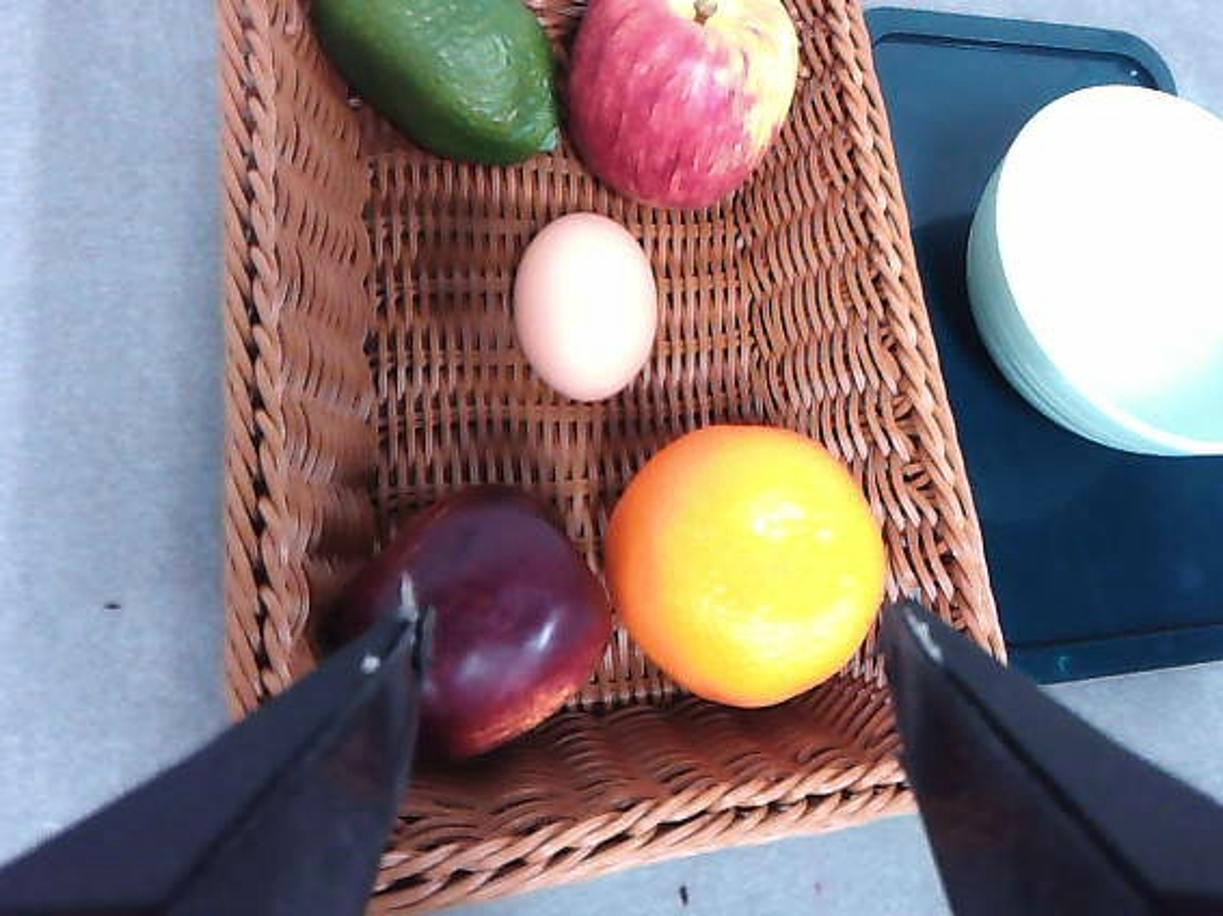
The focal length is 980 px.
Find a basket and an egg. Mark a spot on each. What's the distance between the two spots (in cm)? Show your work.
Basket: at (383, 392), depth ≈ 30.0 cm
Egg: at (584, 279), depth ≈ 28.8 cm
Offset in the image plane ≈ 7.1 cm
Depth offset = 30.0 - 28.8 = 1.2 cm
Total distance = sqrt(offset in the image plane^2 + depth offset^2) = sqrt(7.1^2 + 1.2^2) = 7.2 cm
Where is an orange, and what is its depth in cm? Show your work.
Location: (742, 536)
Opposite edges: (655, 458), (838, 666)
Apparent span = sqrt((838 - 655)^2 + (666 - 458)^2) = 277 px
Actual span ≈ 7.3 cm
Depth = focal length * actual span / apparent span = 980 * 7.3 / 277 = 25.8 cm
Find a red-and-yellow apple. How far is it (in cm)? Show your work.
Location: (686, 52)
Opposite edges: (573, 45), (785, 116)
Apparent span = sqrt((785 - 573)^2 + (116 - 45)^2) = 224 px
Actual span ≈ 6.8 cm
Depth = focal length * actual span / apparent span = 980 * 6.8 / 224 = 29.8 cm
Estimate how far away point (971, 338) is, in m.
0.384
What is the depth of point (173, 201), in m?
0.311
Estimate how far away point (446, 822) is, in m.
0.229
